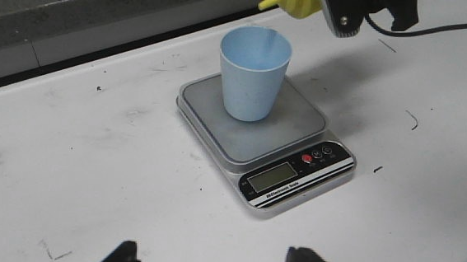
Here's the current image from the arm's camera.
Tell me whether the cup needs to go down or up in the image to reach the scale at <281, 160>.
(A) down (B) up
A
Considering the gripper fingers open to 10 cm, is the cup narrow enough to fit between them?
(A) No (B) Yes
B
